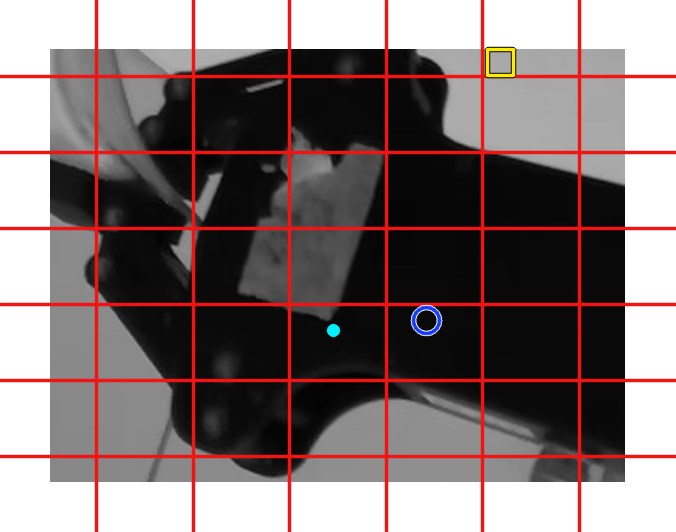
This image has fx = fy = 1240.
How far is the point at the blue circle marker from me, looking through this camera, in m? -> about 0.198 m
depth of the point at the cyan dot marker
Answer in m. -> about 0.203 m
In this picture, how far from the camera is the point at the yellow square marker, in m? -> about 0.408 m
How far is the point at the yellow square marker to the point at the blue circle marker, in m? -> about 0.226 m
